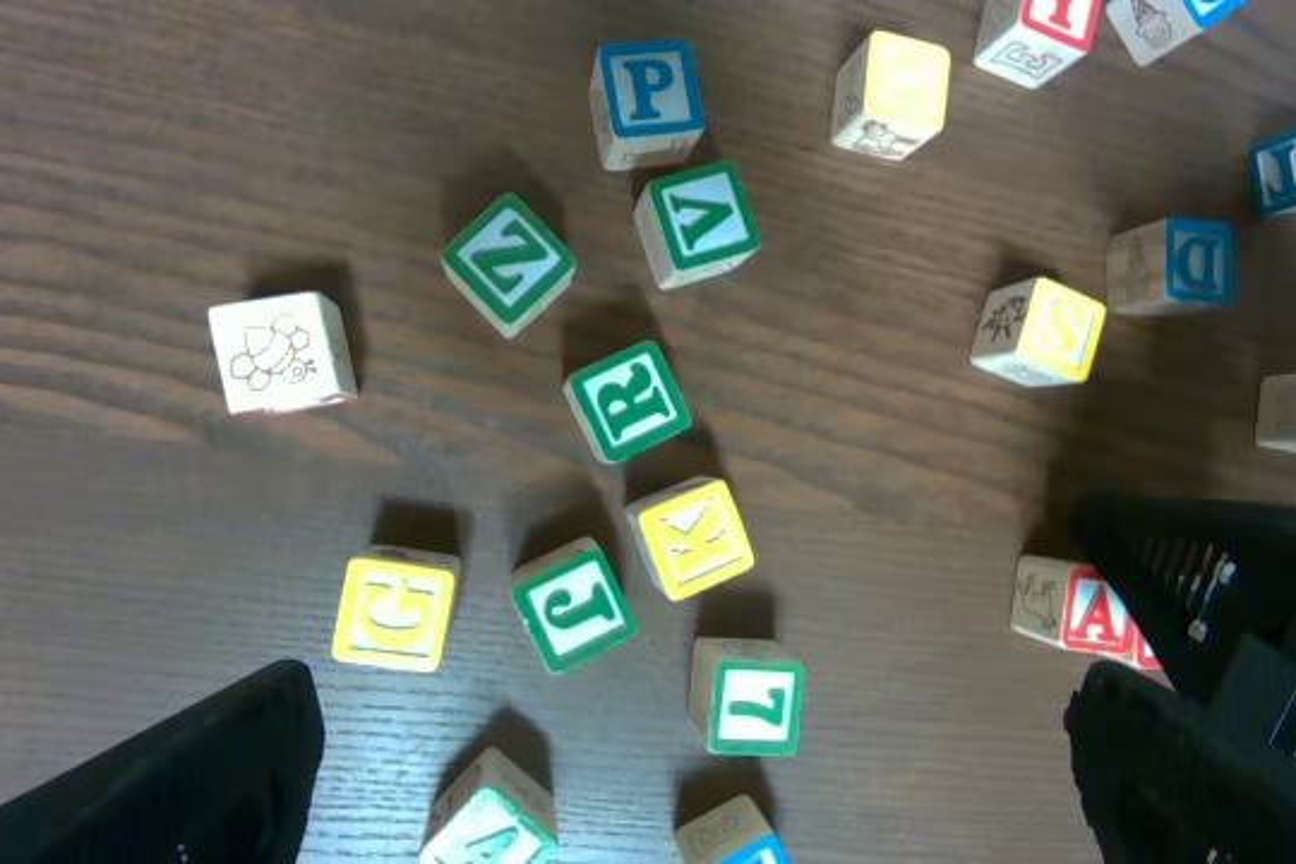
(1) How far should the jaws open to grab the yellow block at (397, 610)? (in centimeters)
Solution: 3.2 cm
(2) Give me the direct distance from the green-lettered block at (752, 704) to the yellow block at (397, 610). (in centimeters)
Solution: 11.2 cm
